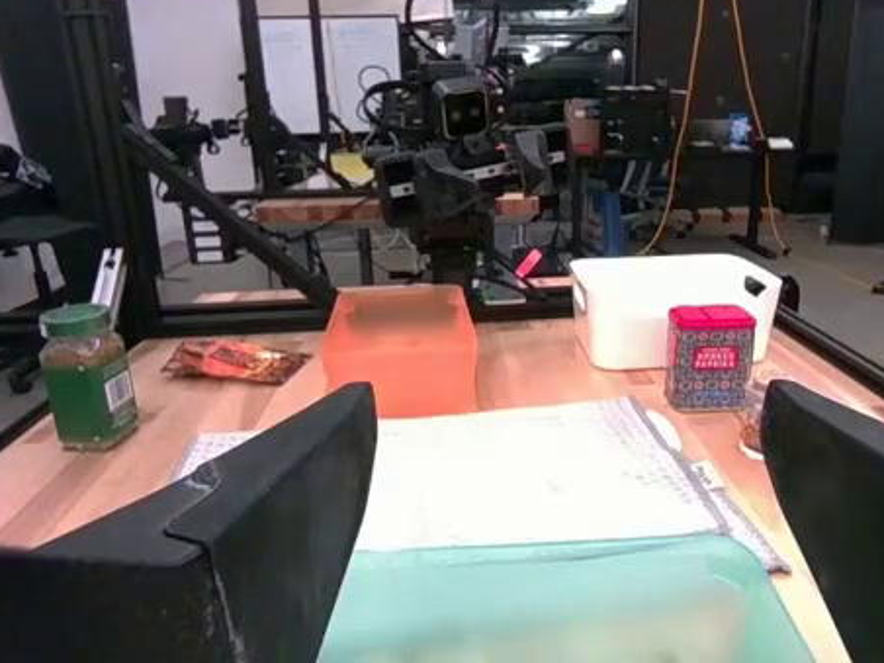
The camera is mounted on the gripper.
Aligning the TCP with the red lid at (689, 317) requires a shift to the right.
The fingertips would draw level with the red lid at (689, 317) after a forward move of 39.6 cm.
